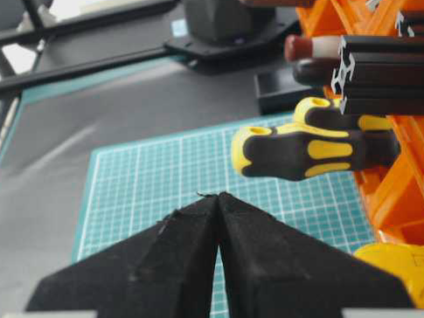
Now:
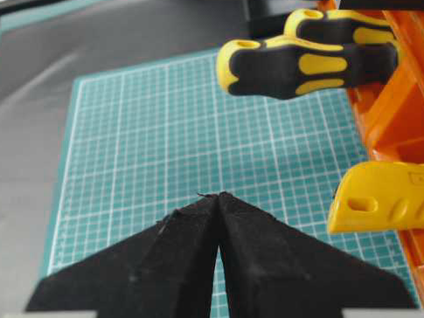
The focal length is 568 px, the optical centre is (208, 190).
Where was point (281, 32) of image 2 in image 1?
[290, 112]
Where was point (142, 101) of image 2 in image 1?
[156, 173]
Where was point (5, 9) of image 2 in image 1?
[28, 83]
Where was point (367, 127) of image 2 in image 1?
[373, 207]
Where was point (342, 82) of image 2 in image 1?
[348, 166]
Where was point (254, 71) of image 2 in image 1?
[266, 155]
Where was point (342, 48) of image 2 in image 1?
[348, 134]
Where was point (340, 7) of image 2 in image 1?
[345, 112]
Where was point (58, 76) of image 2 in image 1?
[76, 147]
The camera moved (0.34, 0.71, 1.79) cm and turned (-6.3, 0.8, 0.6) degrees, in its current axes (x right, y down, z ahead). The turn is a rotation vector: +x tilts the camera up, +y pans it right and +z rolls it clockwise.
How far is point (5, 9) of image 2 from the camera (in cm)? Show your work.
In image 1: (28, 83)
Lens distortion: small
Without the rotation = (28, 83) rotated by (6.3, -0.8, -0.6) degrees = (13, 18)
Disparity in y = 18 − 9 = 9 px, too small to triangulate
Depth ≈ 74.8 cm
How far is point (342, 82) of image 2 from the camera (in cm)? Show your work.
In image 1: (348, 166)
Lens distortion: small
Without the rotation = (348, 166) rotated by (6.3, -0.8, -0.6) degrees = (340, 102)
Disparity in y = 102 − 82 = 20 px
Pixels from centre = 102 − 190 = -88 px
Depth = (focal length × move down − pixels from centre × move ahead) ÷ disparity = (568 × 0.71 − (-88) × 1.79) ÷ 20 = (403.28 − (-157.52)) ÷ 20 = 560.8 ÷ 20 = 28.0 cm
